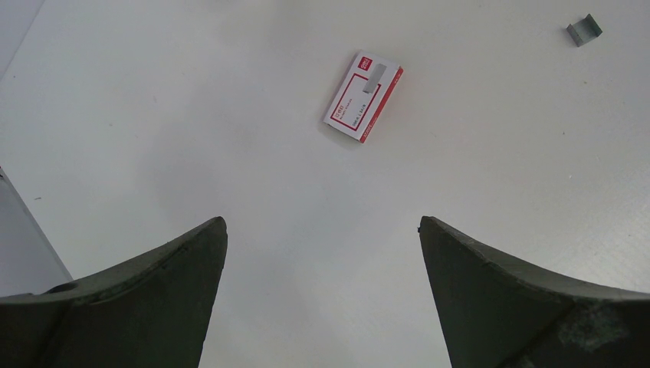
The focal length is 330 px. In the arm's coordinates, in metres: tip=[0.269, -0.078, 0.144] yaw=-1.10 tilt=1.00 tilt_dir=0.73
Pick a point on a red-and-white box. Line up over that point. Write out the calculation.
Red-and-white box: at (373, 74)
Spot straight below the gripper: (382, 218)
Error right in the picture ≈ -0.005 m
Error up in the picture ≈ 0.119 m
Picture right, in the arm's axes = (cos(yaw), sin(yaw)) = (cos(-1.10), sin(-1.10)) = (0.454, -0.891)
Picture up, in the arm's axes = (-sin(yaw), cos(yaw)) = (0.891, 0.454)
Move = error right × picture right + error up × picture up = -0.005 × (0.454, -0.891) + 0.119 × (0.891, 0.454) = (0.104, 0.058) m
Target = tip + move = (0.269, -0.078) + (0.104, 0.058) = (0.373, -0.020) m
Distance to move = √(0.104² + 0.058²) = 0.119 m
Lined up before the move (within 0.02 m)? 0.119 ≥ 0.02, so no
